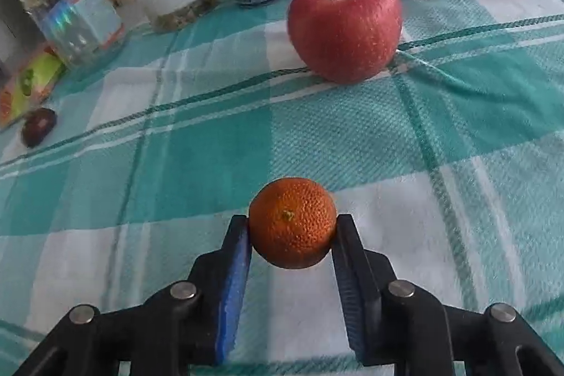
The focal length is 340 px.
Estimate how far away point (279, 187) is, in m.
0.120
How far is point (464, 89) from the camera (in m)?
0.172
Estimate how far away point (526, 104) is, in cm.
15.1
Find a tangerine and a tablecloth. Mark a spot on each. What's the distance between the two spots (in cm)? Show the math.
Tangerine: at (292, 221), depth ≈ 11.1 cm
Tablecloth: at (534, 156), depth ≈ 13.3 cm
Gap in the image plane ≈ 11.8 cm
Depth gap = 13.3 − 11.1 = 2.2 cm
Distance = √(gap in the image plane² + depth gap²) = √(11.8² + 2.2²) = 12.0 cm
